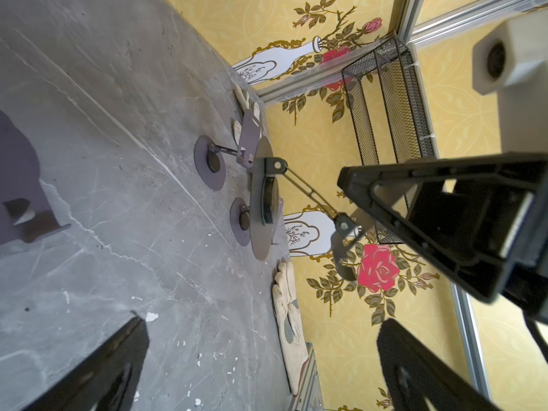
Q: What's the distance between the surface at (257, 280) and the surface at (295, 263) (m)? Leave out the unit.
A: 0.30
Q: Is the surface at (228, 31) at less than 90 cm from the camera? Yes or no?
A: yes
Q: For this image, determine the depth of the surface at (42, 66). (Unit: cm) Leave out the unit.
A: 17
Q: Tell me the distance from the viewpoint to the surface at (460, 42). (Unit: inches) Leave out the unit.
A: 24
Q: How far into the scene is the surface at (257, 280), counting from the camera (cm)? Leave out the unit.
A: 47
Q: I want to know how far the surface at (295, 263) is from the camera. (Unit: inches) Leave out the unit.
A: 30
